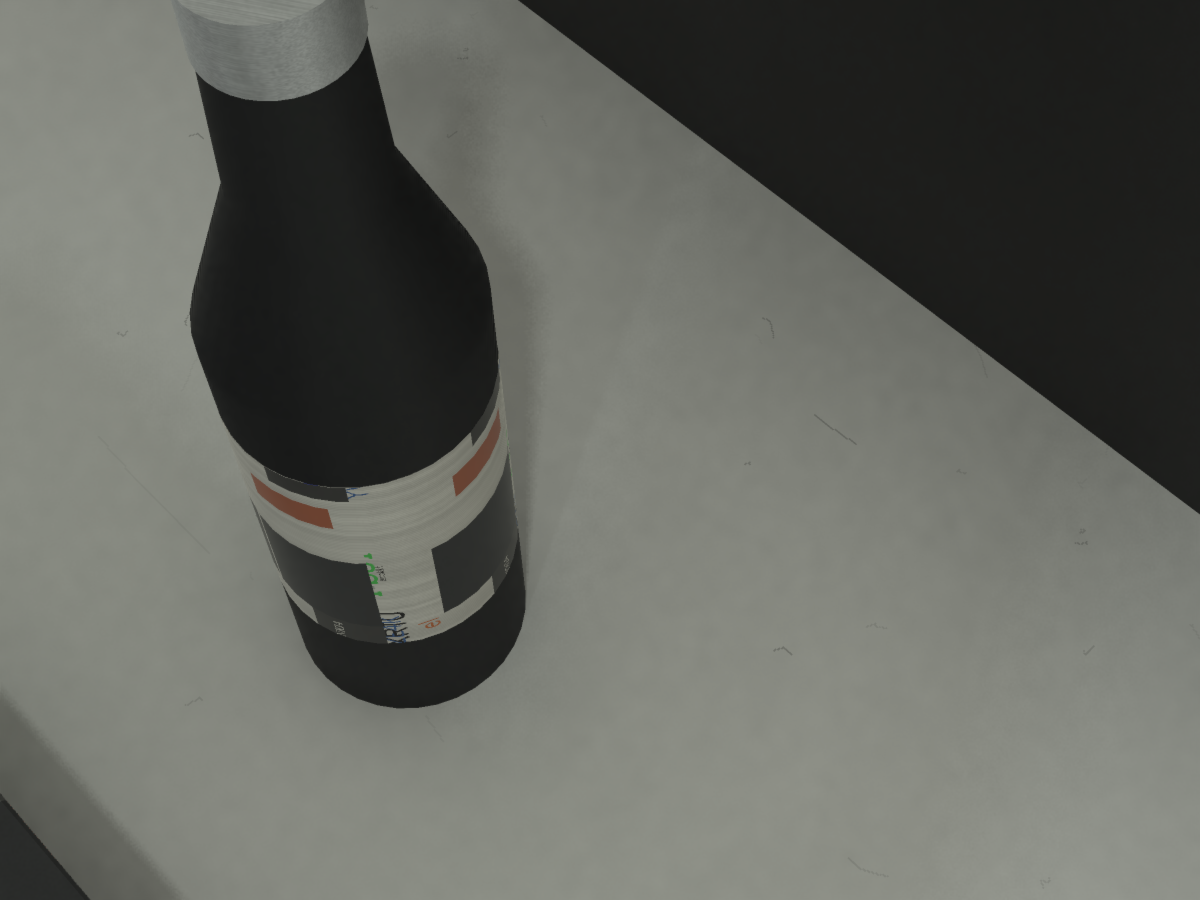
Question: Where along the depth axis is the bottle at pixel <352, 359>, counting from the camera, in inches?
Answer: 13.4 inches.

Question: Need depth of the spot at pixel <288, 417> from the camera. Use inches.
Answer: 13.8 inches.

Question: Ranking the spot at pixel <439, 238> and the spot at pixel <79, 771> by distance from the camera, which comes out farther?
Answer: The spot at pixel <79, 771>.

